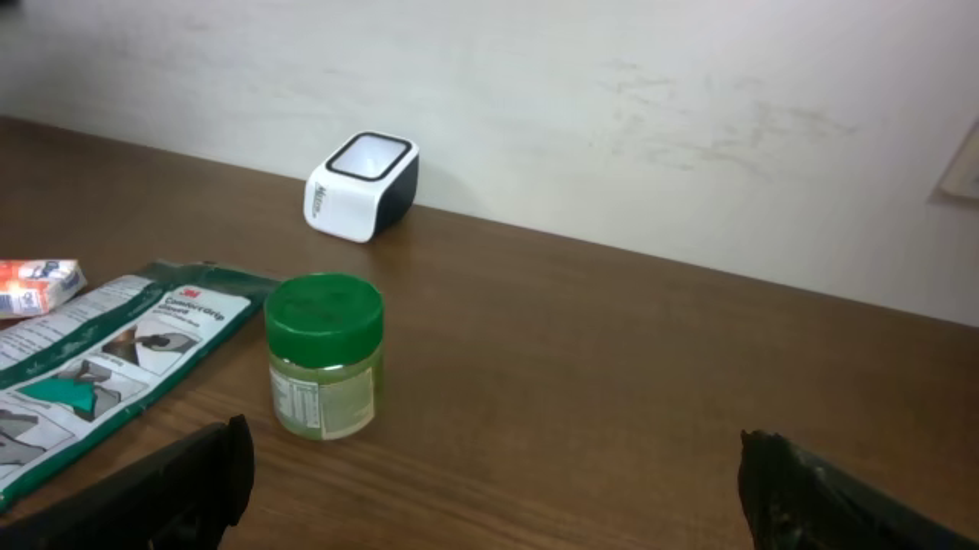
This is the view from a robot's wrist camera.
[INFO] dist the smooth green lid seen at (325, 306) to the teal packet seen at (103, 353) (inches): 6.5
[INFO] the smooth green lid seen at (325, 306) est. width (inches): 2.4
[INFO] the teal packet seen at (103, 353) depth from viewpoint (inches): 12.5
